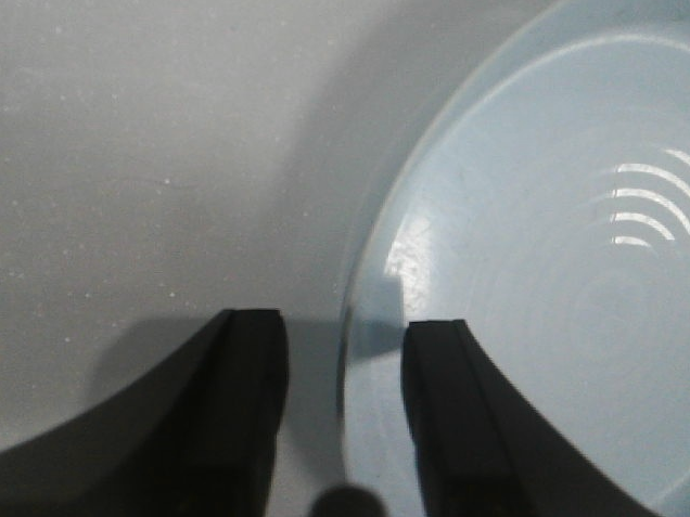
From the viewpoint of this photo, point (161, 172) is 4.3in away.
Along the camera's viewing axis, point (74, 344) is 4.4in out.
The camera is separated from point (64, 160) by 4.0in.
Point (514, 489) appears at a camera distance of 2.8in.
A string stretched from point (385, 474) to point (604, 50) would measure 4.8in.
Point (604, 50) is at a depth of 5.3in.
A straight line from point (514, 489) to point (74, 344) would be 3.5in long.
